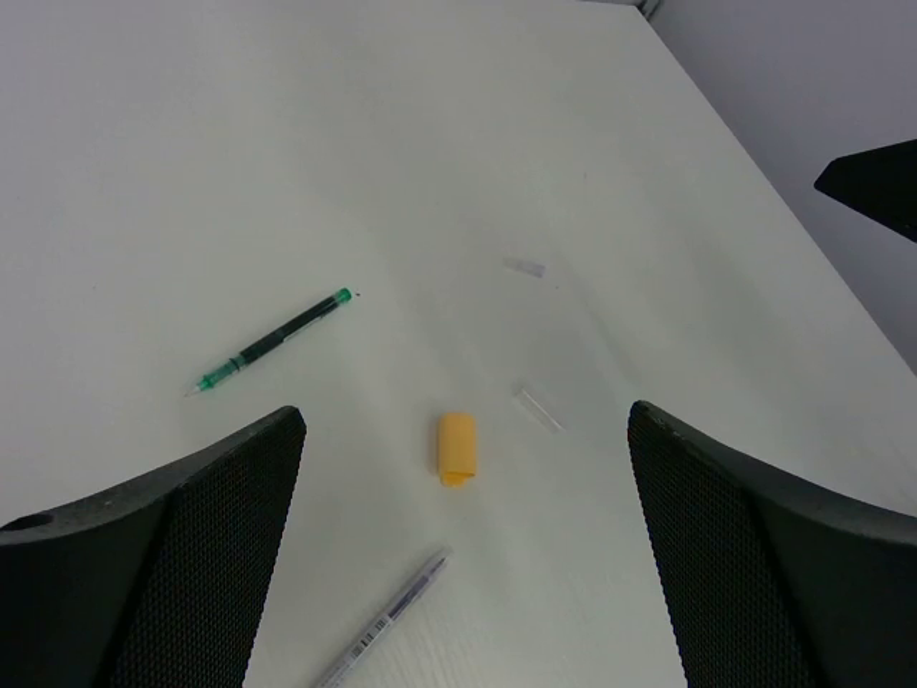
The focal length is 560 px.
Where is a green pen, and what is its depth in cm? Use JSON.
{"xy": [268, 343], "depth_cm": 35.2}
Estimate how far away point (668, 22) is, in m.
0.81
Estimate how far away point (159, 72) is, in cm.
43.0
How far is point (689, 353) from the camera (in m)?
0.49
